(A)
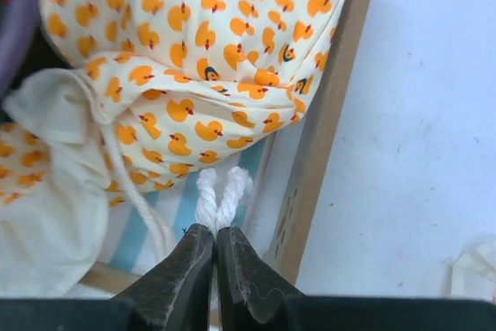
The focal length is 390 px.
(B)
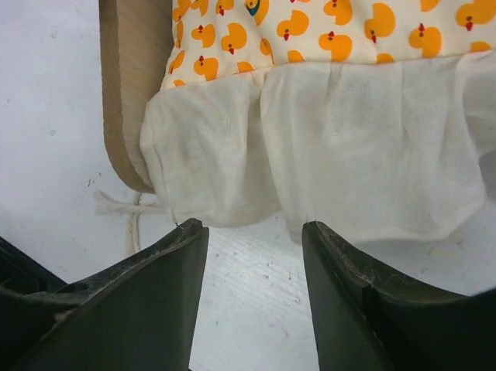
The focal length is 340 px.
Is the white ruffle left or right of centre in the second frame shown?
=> Right.
